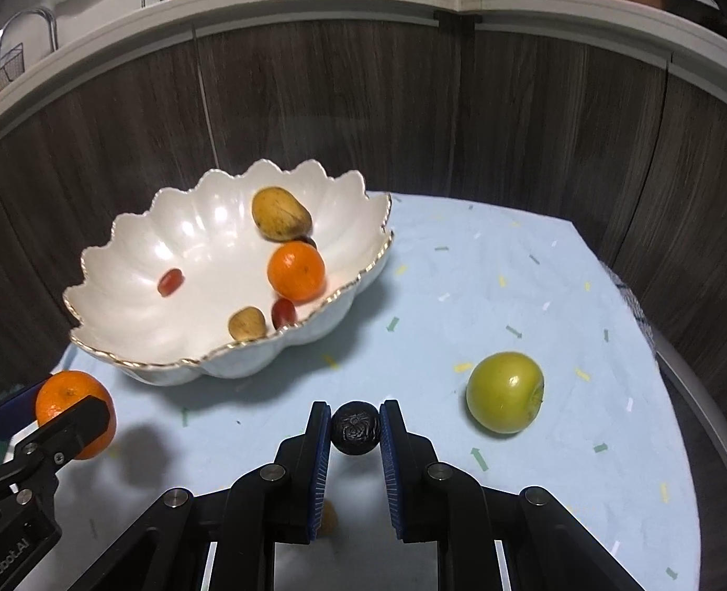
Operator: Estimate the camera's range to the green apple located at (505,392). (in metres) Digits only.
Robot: 0.155
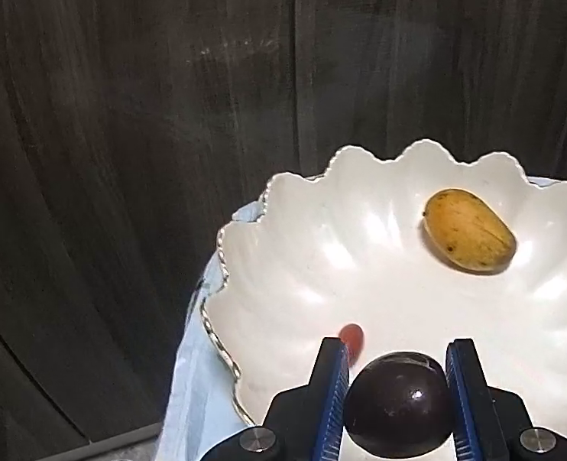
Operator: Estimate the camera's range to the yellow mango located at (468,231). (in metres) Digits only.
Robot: 0.312
